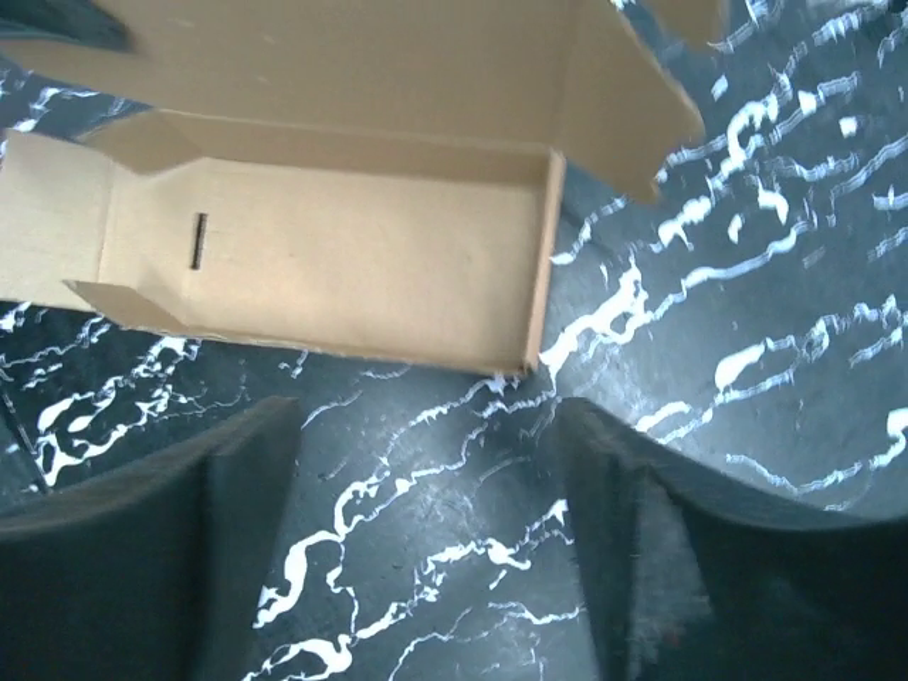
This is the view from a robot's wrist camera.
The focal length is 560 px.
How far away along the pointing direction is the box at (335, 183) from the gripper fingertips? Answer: The box at (335, 183) is 16.5 centimeters ahead.
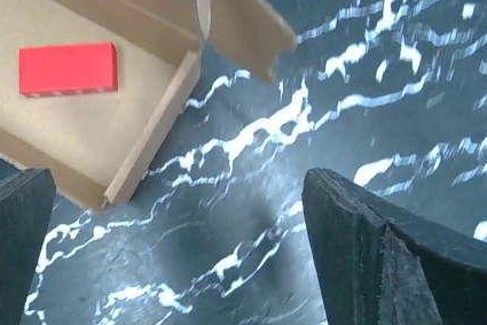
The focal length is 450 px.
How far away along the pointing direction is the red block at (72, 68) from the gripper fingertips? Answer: The red block at (72, 68) is 12.0 centimeters ahead.
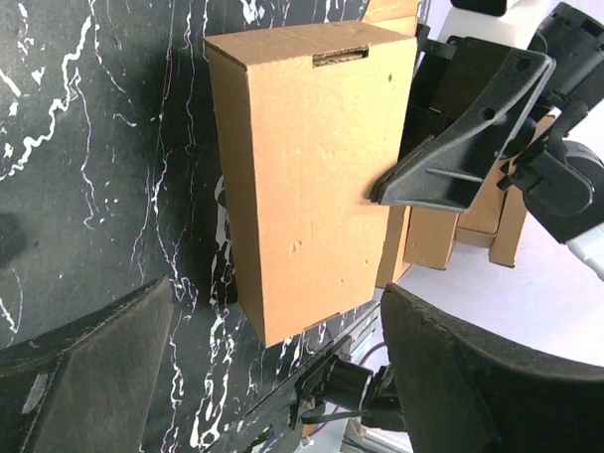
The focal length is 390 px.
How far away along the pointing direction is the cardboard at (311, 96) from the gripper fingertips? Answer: The cardboard at (311, 96) is 8.0 centimeters ahead.
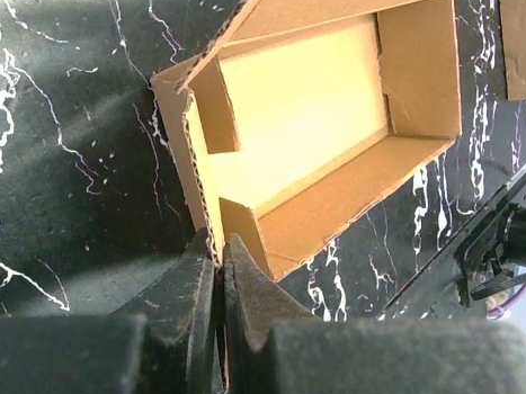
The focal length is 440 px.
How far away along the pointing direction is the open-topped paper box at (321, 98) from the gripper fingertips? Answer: The open-topped paper box at (321, 98) is 12.6 centimeters ahead.
